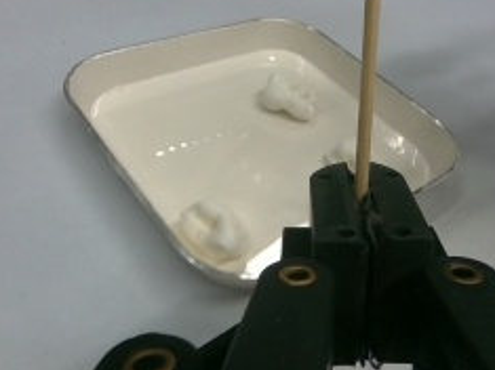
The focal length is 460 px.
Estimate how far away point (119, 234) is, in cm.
17.8
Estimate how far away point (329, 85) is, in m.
0.27
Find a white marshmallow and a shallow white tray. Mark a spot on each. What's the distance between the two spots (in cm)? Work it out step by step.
White marshmallow: at (289, 97), depth ≈ 23.4 cm
Shallow white tray: at (203, 148), depth ≈ 21.5 cm
Difference in the image plane ≈ 4.8 cm
Depth difference = 23.4 − 21.5 = 1.9 cm
Straight-line distance = √(difference in the image plane² + depth difference²) = √(4.8² + 1.9²) = 5.2 cm
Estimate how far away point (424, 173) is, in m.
0.23
